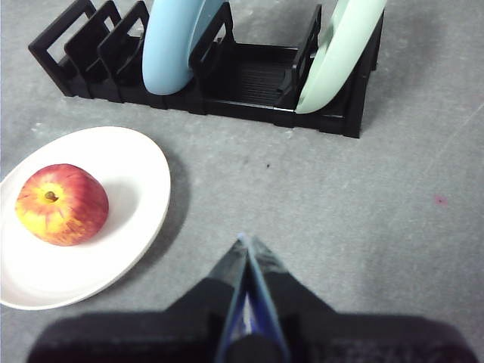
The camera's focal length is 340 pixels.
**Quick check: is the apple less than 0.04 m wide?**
Nope

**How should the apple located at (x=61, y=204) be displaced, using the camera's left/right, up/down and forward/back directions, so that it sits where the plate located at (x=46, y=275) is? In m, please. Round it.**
Left by 0.03 m, down by 0.07 m, forward by 0.03 m

